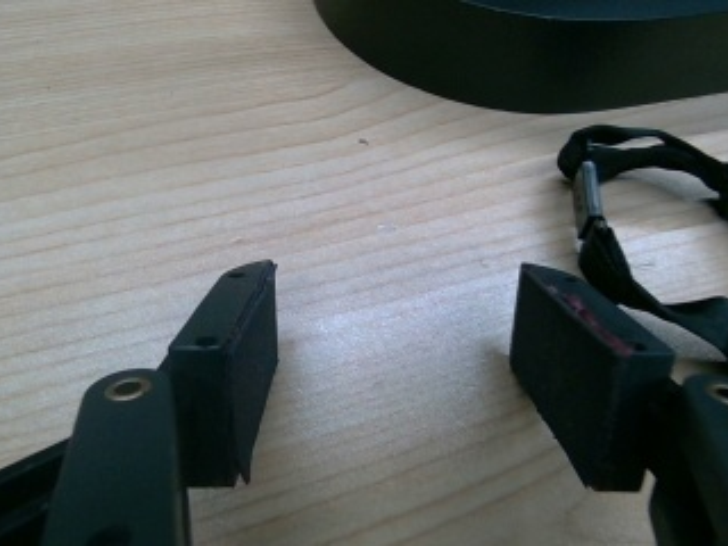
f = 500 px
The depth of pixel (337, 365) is 11 cm.
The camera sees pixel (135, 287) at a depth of 11 cm.
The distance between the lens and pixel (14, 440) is 10 cm.
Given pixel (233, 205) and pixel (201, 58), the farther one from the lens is pixel (201, 58).
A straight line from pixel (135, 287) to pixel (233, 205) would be 3 cm long.
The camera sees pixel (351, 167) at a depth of 14 cm.
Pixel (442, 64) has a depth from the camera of 14 cm.
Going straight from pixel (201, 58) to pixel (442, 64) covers 8 cm.
